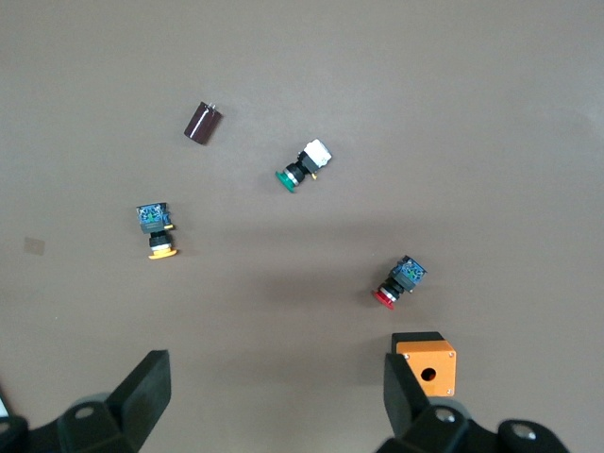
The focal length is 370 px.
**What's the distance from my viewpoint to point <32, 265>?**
21.8 in

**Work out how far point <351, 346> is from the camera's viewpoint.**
22.7 in

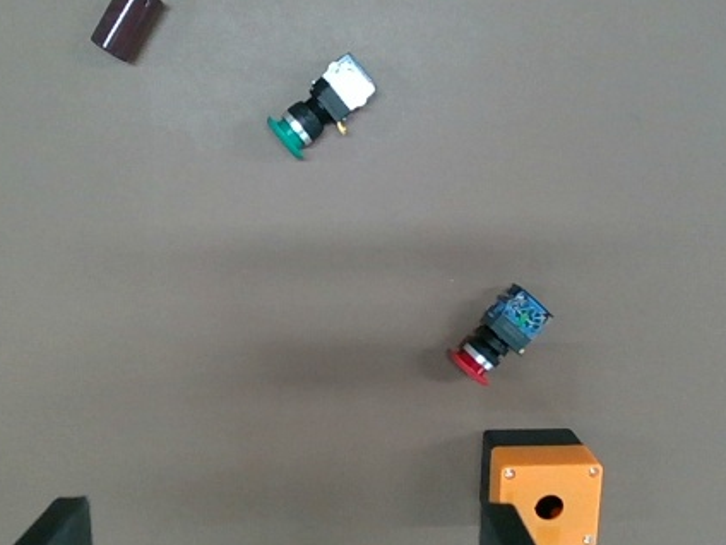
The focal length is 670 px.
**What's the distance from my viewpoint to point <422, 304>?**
21.1 in

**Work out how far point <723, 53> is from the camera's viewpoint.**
19.9 in

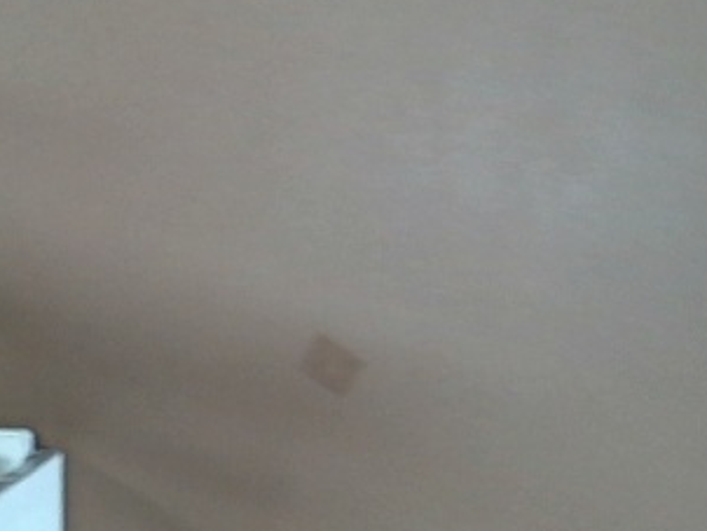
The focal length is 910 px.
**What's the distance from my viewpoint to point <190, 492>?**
19.9 in

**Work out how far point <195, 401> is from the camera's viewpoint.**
19.7 in

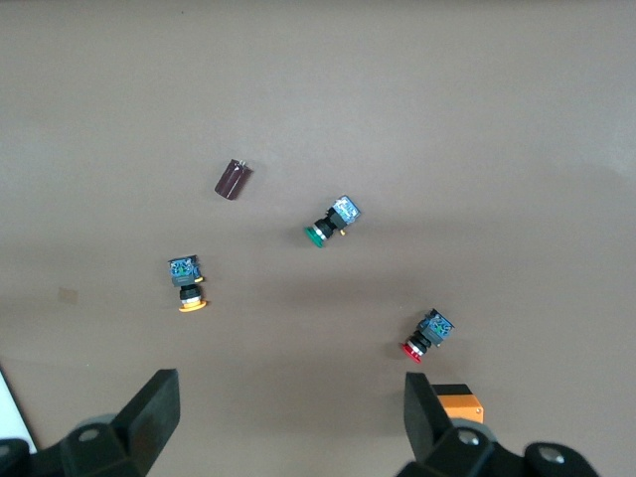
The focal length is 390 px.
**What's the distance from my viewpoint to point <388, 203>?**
21.9 in

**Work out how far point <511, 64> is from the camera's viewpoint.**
20.6 in

